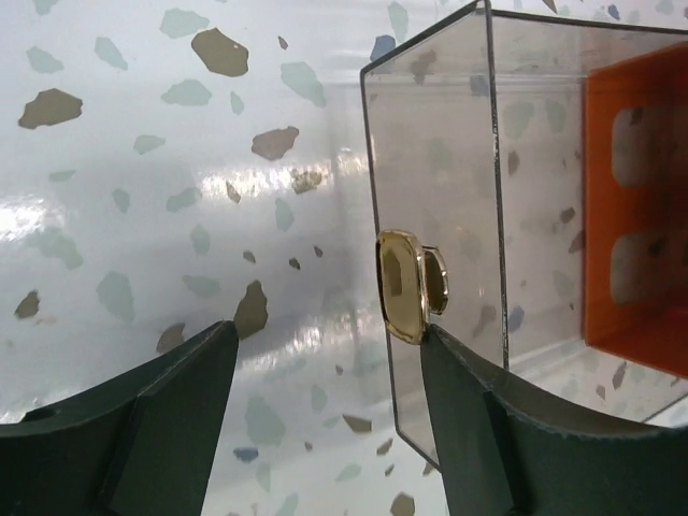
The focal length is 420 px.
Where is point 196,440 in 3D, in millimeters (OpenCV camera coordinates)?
(-39, 45, 106)

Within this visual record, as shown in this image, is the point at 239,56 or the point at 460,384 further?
the point at 239,56

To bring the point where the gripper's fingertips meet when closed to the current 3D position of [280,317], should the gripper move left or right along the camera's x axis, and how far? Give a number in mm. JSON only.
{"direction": "left", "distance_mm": 22}

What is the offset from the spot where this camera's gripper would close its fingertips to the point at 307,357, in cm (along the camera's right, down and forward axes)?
(-1.1, 1.9, 4.1)

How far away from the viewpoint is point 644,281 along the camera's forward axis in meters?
0.28

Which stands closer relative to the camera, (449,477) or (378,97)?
(449,477)

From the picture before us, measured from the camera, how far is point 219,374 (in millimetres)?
126

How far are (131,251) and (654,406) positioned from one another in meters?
0.36

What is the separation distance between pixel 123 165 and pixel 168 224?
0.03m

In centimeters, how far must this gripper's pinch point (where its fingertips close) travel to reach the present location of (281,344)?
4.3

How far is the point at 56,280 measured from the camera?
0.479ft

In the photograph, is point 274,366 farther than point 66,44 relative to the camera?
Yes

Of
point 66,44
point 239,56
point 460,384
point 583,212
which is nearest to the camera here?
point 460,384

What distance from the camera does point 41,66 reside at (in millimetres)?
137

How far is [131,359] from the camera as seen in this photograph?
15.9cm

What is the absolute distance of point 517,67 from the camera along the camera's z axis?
21.7cm

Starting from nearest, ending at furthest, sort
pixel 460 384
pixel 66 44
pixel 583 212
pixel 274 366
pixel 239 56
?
pixel 460 384 < pixel 66 44 < pixel 239 56 < pixel 274 366 < pixel 583 212

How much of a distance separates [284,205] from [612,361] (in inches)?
9.71

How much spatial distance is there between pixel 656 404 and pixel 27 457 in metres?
0.38

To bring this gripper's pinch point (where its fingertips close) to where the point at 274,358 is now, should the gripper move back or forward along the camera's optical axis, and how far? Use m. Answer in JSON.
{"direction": "forward", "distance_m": 0.034}

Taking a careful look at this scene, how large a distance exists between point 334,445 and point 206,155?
0.470 ft

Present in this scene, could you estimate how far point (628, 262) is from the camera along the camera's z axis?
0.27 m

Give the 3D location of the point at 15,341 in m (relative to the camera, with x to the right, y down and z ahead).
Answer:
(-0.116, 0.028, 0.143)

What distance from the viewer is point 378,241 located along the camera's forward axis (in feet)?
0.49

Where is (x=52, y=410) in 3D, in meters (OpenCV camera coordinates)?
(-0.053, 0.026, 0.074)

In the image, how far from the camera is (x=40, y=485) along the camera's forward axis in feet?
0.17

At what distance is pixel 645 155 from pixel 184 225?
27.7cm
